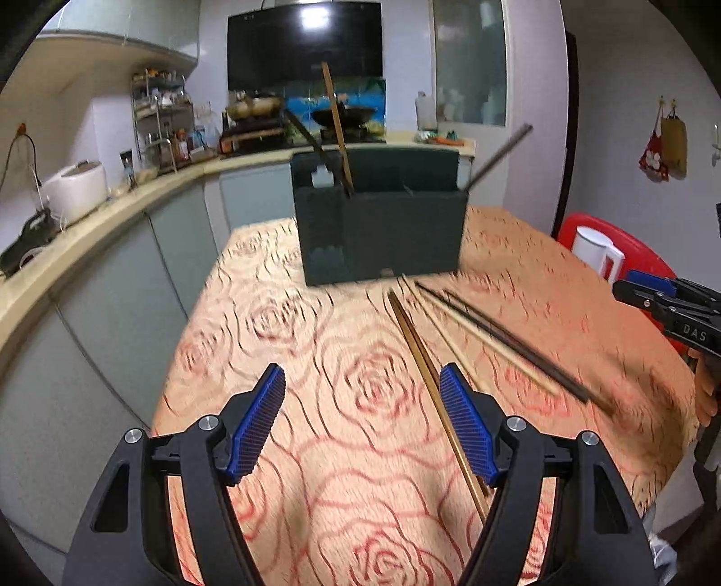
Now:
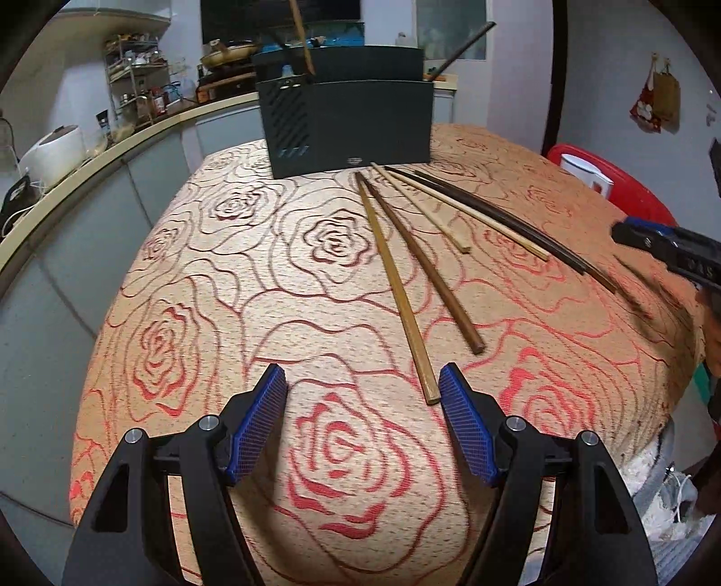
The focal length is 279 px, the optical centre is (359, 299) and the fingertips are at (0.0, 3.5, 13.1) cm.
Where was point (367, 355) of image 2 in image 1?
[406, 501]
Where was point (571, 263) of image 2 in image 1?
[577, 395]
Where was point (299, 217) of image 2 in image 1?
[339, 350]
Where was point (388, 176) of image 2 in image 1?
[419, 297]
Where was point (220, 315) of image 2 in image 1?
[280, 460]
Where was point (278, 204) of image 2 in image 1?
[317, 328]
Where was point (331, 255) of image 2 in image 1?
[373, 404]
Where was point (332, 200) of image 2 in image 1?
[369, 330]
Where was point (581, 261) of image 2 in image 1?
[586, 392]
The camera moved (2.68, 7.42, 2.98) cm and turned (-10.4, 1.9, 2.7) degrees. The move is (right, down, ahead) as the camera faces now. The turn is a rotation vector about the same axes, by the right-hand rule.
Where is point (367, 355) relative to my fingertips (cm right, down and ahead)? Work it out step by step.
Match in image 1: (406, 501)
Lens distortion: too large to triangulate
Estimated depth ≈ 13.7 cm
Right of the camera = (x - centre x) * depth / focal length = (367 - 359) * 13.7 / 279 = 0.4 cm
Down from the camera = (y - centre y) * depth / focal length = (355 - 299) * 13.7 / 279 = 2.7 cm
From the fingertips = (right, down, depth) - fingertips = (0.4, 2.7, 13.7) - (0.0, 3.5, 13.1) = (0.4, -0.8, 0.6) cm
Between the fingers? maybe
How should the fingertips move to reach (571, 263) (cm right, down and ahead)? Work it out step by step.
Match in image 1: (577, 395)
Lens distortion: too large to triangulate
Estimated depth ≈ 18.0 cm
Right of the camera ≈ 17.5 cm
Down from the camera ≈ -3.0 cm
From the fingertips = (right, down, depth) - fingertips = (17.5, -3.0, 18.0) - (0.0, 3.5, 13.1) = (17.5, -6.5, 4.9) cm
Between the fingers? no
